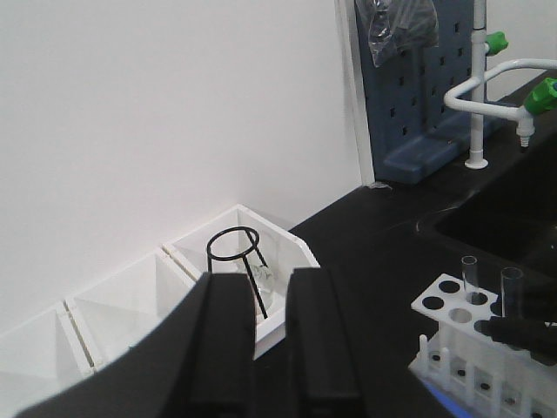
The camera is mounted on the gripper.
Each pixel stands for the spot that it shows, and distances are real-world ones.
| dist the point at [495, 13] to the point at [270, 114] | 75.4 cm |
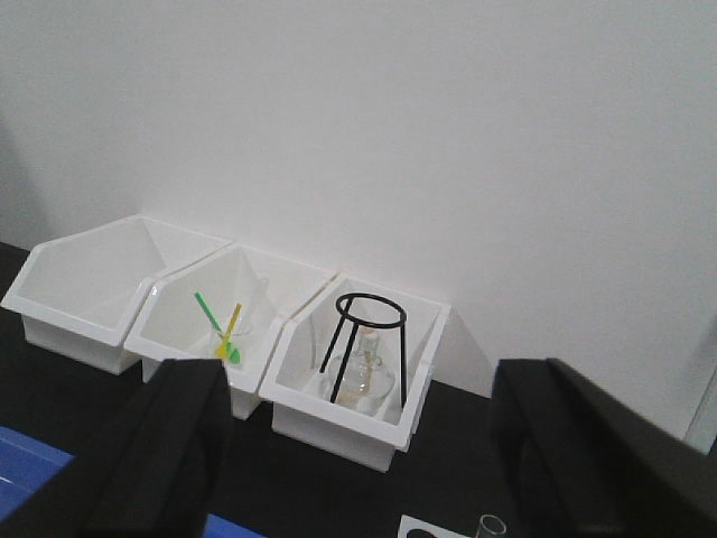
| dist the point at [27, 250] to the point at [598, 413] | 99.5 cm |
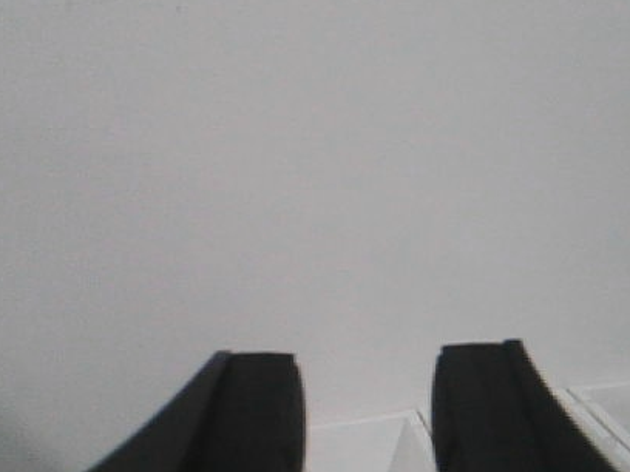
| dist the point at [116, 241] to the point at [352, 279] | 21.9 cm |
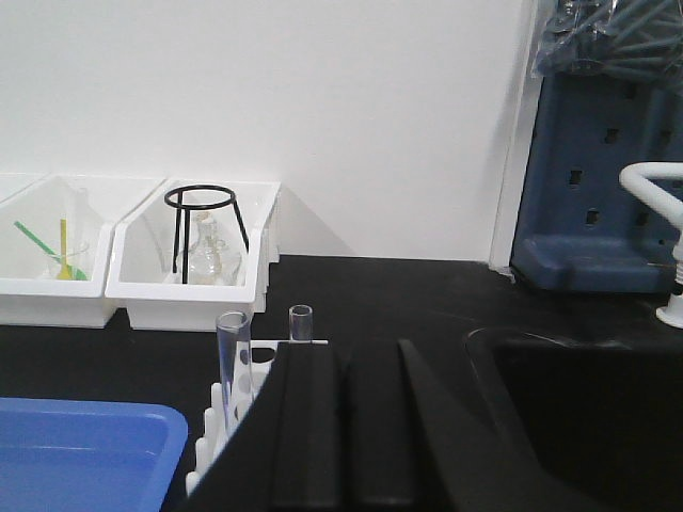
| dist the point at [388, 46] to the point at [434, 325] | 35.7 cm |
